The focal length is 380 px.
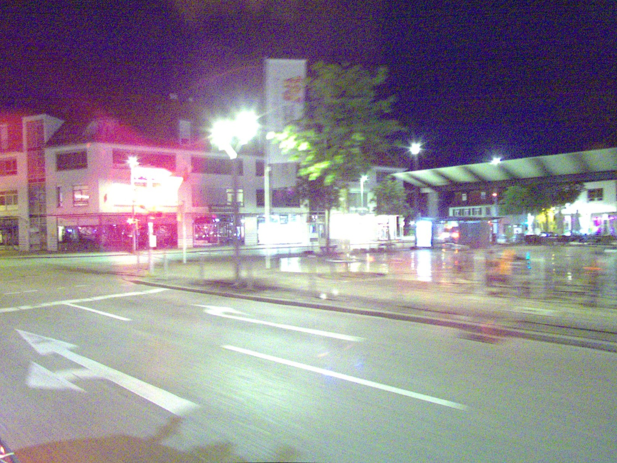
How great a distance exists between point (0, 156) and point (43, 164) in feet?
12.8

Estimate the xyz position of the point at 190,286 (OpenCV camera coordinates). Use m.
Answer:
(-3.45, 1.57, 10.98)

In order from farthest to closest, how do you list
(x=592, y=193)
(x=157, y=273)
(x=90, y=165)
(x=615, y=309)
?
(x=592, y=193) → (x=90, y=165) → (x=157, y=273) → (x=615, y=309)

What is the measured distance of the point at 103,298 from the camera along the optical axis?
387 inches

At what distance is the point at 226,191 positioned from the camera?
139 ft

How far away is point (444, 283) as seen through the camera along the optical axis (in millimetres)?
10024

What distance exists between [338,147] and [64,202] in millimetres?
35155

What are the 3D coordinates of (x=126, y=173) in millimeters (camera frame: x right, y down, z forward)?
(-17763, -5520, 36336)

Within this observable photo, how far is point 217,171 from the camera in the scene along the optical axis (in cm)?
4181

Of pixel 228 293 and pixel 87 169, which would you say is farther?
pixel 87 169

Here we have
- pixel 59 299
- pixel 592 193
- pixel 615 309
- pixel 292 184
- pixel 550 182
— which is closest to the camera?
pixel 615 309

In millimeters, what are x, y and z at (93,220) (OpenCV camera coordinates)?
(-20475, -1067, 35181)

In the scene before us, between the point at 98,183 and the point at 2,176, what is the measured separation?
43.6 feet

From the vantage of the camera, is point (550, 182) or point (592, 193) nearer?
point (550, 182)

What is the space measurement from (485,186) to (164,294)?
8431mm

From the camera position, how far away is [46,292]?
11.1 metres

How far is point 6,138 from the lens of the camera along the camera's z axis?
126ft

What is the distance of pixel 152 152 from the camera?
37704 mm

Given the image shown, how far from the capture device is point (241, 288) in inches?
406

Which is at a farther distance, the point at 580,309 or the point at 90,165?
the point at 90,165

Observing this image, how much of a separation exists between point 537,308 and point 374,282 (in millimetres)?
4197

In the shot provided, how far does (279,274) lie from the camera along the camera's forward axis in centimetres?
1317

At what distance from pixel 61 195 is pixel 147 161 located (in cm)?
880
